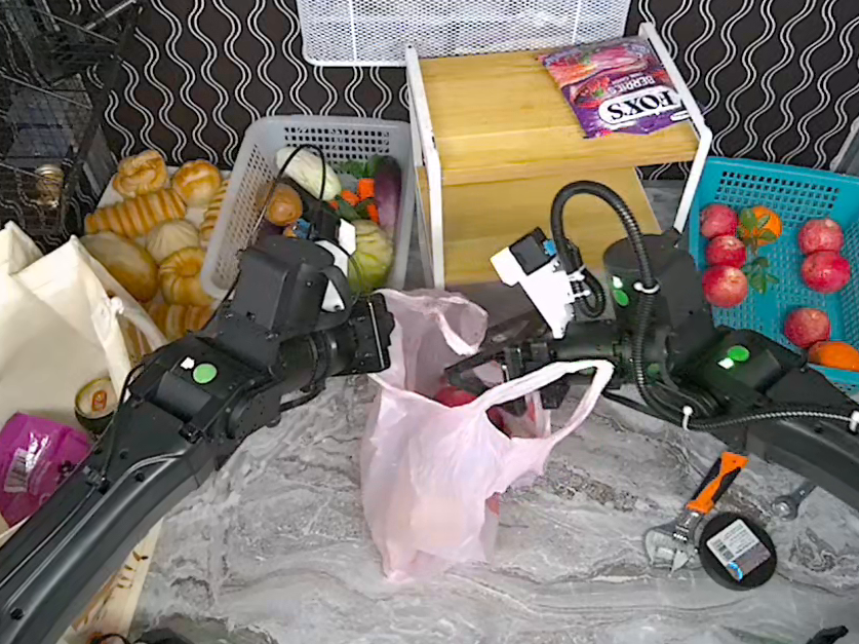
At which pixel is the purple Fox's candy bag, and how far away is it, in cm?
(622, 85), 81.9 cm
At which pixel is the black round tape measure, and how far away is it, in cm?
(737, 552), 84.8 cm
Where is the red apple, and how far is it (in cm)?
(824, 272), 105.8 cm
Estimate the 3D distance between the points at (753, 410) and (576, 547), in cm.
40.7
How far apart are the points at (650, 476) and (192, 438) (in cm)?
62.1
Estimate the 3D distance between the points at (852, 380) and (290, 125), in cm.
84.1
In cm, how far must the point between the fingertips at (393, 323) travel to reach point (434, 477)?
15.5
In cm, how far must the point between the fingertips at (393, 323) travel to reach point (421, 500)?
17.1
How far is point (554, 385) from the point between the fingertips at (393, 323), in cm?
20.7
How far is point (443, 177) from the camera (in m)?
0.772
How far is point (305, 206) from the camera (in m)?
1.135
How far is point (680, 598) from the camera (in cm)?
84.2
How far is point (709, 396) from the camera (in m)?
0.564
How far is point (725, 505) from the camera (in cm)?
90.4
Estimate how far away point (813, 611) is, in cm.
83.3
